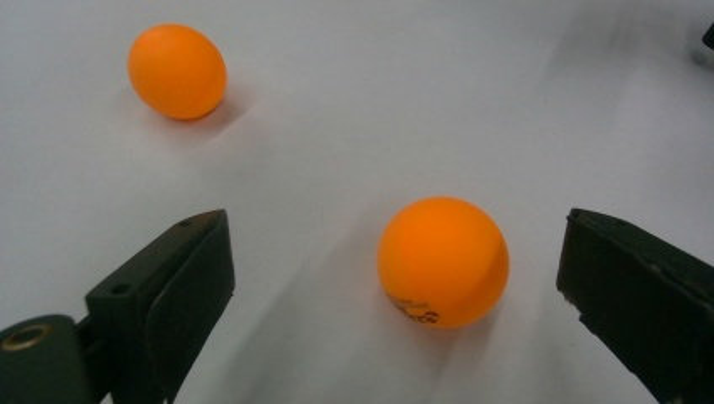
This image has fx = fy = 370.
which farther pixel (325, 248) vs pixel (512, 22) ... pixel (512, 22)
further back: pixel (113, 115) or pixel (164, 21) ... pixel (164, 21)
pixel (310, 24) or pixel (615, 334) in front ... pixel (615, 334)
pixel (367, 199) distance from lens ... 15 centimetres
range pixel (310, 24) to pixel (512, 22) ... 14 centimetres
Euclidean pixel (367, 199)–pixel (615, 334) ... 10 centimetres
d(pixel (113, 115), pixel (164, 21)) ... 9 centimetres
